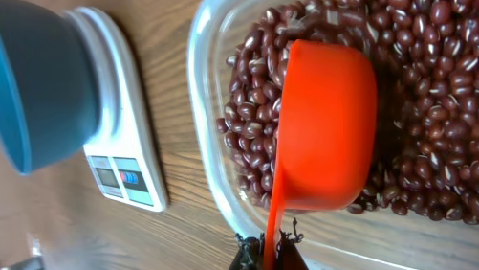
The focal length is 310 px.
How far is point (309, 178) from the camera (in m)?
0.087
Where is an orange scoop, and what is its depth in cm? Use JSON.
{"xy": [329, 98], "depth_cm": 8.7}
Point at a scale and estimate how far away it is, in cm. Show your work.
Pixel: (119, 148)
Opposite edges: (86, 7), (133, 205)
Apparent span = √((133 - 86)² + (205 - 7)²) = 204 px
True span ≈ 21.4 cm
Depth = focal length · true span / apparent span = 310 · 21.4 / 204 = 32.5 cm
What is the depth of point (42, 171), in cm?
68.0
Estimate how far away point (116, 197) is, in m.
0.390
